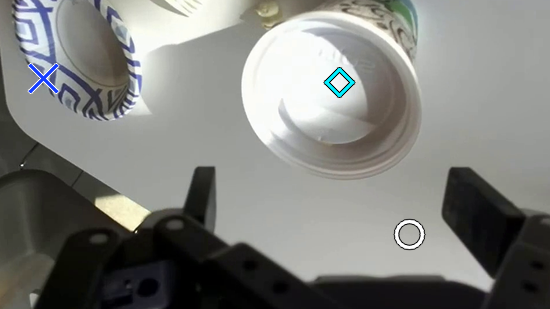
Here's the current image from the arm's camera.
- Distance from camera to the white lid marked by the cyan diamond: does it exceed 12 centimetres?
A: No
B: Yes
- B
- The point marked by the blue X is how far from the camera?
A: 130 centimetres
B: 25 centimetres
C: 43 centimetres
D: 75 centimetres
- C
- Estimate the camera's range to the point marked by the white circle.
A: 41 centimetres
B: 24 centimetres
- A
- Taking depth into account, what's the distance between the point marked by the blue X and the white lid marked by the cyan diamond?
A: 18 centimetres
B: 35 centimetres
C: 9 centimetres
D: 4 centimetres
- B
